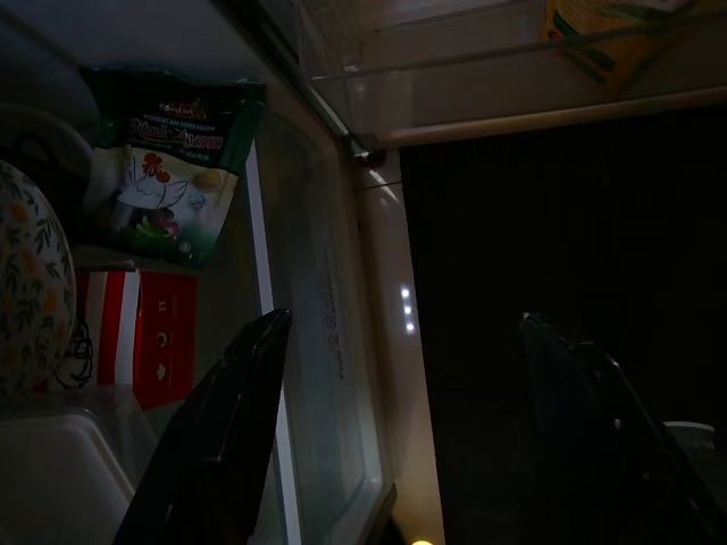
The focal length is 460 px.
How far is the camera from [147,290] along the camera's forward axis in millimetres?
385

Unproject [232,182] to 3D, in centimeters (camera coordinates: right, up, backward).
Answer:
(-11.8, 7.9, -40.7)

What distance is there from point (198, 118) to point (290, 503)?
0.344m

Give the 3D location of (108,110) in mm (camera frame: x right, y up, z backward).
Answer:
(-222, 139, -397)

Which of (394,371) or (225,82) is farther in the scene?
(394,371)

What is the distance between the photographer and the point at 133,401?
354 mm

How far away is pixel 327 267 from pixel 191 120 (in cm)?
25.3

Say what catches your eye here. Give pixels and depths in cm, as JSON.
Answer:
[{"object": "green snack packet", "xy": [170, 166], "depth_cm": 40.3}]

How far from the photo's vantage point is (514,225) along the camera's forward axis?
24.90 inches

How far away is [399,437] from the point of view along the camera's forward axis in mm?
662

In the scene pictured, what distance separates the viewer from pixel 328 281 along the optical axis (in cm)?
59.5

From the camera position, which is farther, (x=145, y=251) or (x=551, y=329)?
(x=145, y=251)

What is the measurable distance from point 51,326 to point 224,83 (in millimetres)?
248

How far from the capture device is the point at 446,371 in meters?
0.650

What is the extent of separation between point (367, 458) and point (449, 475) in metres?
0.133

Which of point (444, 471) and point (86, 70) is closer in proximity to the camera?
point (86, 70)

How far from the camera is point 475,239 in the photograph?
0.649 metres

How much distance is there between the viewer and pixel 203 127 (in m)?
0.407
